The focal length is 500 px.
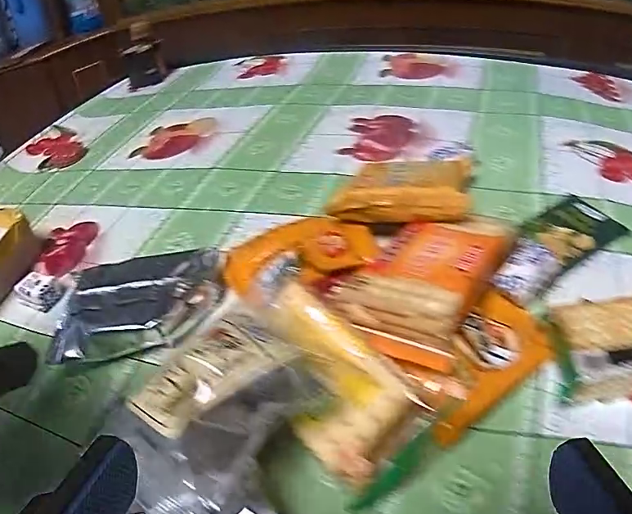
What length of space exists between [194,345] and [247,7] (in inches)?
49.42

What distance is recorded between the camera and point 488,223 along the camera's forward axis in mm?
263

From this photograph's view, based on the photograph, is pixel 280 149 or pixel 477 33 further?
pixel 477 33

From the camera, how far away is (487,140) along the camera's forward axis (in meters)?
0.389

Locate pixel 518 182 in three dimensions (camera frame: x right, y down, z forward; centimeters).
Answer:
(14.3, -5.4, 33.6)

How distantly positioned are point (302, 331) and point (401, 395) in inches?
2.01

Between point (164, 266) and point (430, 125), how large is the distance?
26.2 centimetres

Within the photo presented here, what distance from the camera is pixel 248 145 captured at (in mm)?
433

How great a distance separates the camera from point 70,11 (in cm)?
135.5

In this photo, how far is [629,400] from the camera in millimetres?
190

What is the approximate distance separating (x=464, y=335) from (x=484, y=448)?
0.053m

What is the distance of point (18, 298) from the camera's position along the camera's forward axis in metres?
0.314

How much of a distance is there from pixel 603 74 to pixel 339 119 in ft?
1.100

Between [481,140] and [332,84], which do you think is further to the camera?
[332,84]

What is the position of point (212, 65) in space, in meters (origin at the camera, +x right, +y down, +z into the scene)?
(-0.145, -0.266, 0.655)

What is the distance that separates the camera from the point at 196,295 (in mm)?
267

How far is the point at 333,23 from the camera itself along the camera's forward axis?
3.890 feet

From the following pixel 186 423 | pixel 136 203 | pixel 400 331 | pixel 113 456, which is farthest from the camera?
pixel 136 203

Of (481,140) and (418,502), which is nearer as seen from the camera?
(418,502)

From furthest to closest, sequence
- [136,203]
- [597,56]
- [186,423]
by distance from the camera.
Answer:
[597,56]
[136,203]
[186,423]

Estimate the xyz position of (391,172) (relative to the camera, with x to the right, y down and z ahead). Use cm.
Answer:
(4.6, -5.3, 30.6)

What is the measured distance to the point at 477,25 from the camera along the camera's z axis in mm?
1080

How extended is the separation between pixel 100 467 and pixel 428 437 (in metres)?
0.144
